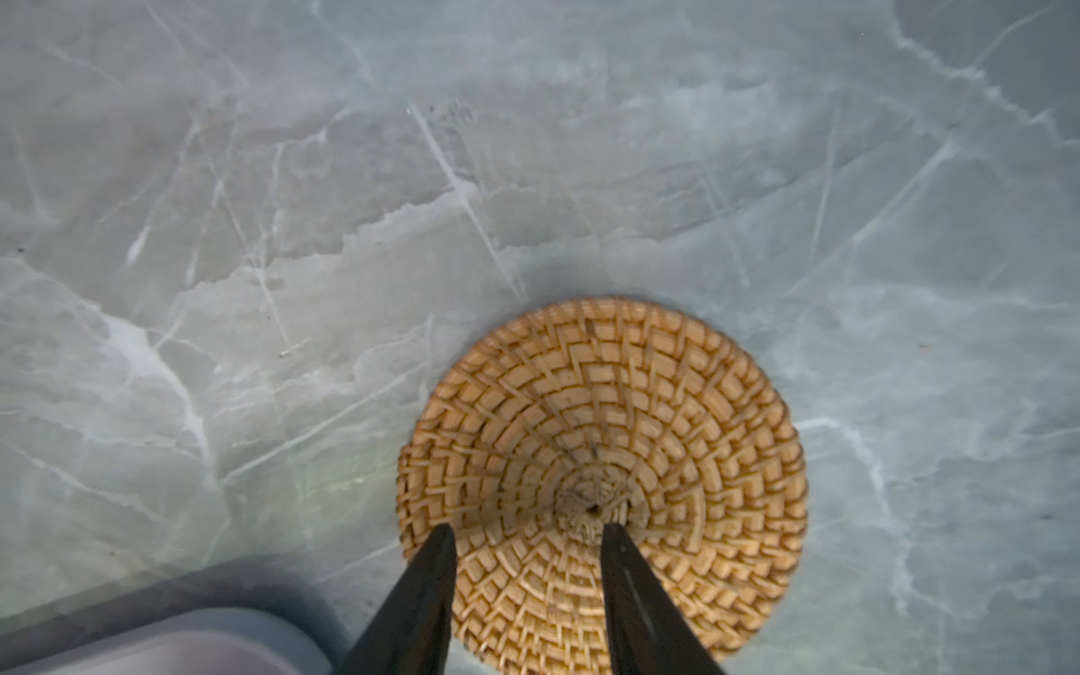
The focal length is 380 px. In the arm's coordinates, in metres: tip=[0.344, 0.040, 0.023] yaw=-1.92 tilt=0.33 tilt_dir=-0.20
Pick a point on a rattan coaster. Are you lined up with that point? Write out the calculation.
Rattan coaster: pixel (643, 410)
Spot straight below the gripper: (532, 521)
Offset right in the picture ≈ 0.029 m
Offset up in the picture ≈ 0.030 m
Picture right, in the arm's axes = (cos(yaw), sin(yaw)) = (cos(-1.92), sin(-1.92)) = (-0.342, -0.940)
Picture up, in the arm's axes = (-sin(yaw), cos(yaw)) = (0.940, -0.342)
Move = offset right × picture right + offset up × picture up = 0.029 × (-0.342, -0.940) + 0.030 × (0.940, -0.342) = (0.018, -0.038) m
Target = tip + move = (0.344, 0.040) + (0.018, -0.038) = (0.362, 0.002) m
Length of the move = √(0.018² + (-0.038)²) = 0.042 m
Lined up (within 0.02 m)? 0.042 ≥ 0.02, so no
